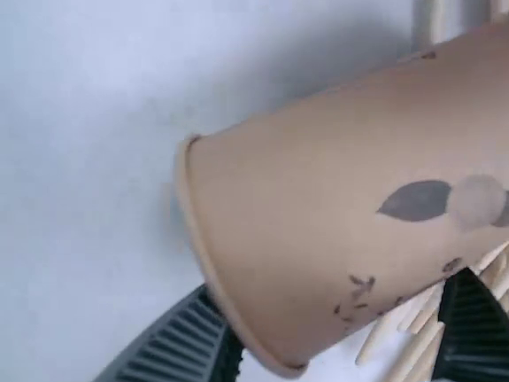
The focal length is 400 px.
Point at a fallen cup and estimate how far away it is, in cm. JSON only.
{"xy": [354, 206], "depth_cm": 8.9}
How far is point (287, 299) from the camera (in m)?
0.093
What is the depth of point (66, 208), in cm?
16.5
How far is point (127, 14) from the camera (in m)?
0.141
